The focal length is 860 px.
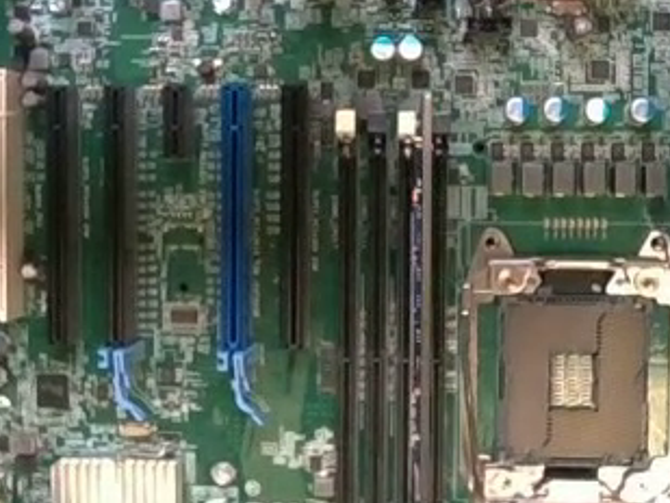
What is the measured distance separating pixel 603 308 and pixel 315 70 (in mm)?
129

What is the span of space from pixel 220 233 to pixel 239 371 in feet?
0.160

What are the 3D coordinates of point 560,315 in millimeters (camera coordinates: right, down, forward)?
(78, 22, 294)

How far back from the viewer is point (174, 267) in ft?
0.997

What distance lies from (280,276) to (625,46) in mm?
142

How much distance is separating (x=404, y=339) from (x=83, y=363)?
0.376 feet

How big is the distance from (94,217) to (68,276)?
0.074ft

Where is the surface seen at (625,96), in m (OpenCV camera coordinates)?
(0.100, -0.053, 0.288)

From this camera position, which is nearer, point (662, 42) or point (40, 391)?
point (662, 42)

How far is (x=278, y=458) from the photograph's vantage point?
1.002 ft

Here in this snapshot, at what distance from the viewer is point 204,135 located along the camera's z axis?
0.983 ft

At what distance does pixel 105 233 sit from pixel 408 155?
0.360 feet

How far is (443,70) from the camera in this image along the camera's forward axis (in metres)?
0.292

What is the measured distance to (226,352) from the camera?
290 mm

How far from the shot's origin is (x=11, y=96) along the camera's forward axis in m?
0.291

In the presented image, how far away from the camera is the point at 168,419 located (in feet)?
1.009

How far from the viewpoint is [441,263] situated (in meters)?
0.295

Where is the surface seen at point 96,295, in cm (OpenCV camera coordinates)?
(-8.4, 1.6, 30.5)

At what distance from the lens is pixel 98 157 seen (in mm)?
302
